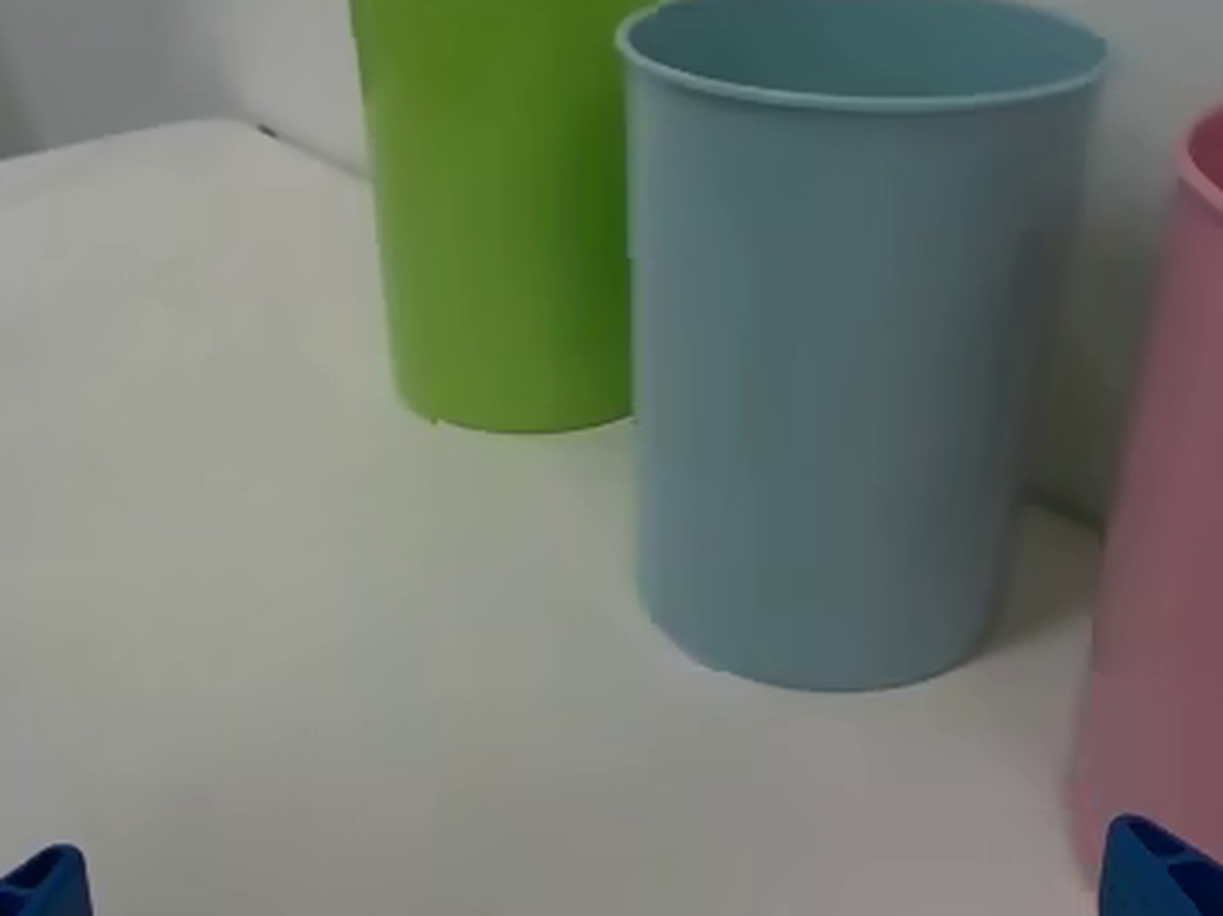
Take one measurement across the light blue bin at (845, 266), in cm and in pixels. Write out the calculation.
Physical span: about 13.8 cm
Edge pixels: (635, 335), (1042, 335)
Apparent span = 1042 - 635 = 407 px
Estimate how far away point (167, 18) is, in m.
1.149
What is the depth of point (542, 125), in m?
0.589
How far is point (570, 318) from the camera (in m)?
0.642
